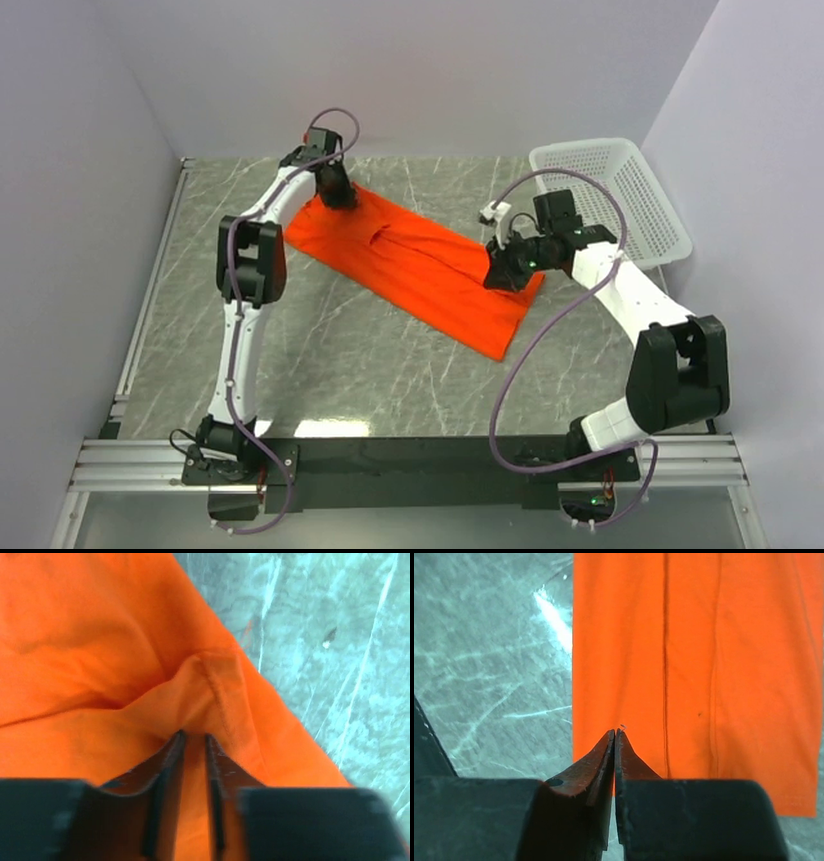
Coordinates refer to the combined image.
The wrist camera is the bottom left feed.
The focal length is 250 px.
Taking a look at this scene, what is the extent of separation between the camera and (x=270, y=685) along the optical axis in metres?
0.169

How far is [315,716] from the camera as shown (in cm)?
19.6

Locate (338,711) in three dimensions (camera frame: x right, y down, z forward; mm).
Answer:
(110, 3, 205)

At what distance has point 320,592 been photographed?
0.158 metres

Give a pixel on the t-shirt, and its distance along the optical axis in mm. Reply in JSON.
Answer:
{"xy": [96, 649], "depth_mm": 118}

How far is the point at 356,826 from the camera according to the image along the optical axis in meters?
0.030

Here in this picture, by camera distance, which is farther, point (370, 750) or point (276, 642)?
point (370, 750)

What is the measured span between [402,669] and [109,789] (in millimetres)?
256

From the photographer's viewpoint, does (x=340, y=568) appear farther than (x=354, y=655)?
No

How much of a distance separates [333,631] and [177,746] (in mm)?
137

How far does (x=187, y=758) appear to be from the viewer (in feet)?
0.489

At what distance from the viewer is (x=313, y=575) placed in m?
0.151

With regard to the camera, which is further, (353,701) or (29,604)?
(353,701)

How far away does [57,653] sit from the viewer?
0.113m

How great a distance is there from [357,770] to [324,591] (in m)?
0.181

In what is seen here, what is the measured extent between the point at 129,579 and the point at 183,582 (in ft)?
0.083

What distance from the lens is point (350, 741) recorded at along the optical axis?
0.226 m

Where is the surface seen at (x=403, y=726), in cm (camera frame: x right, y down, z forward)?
(20.3, 1.8, 25.2)
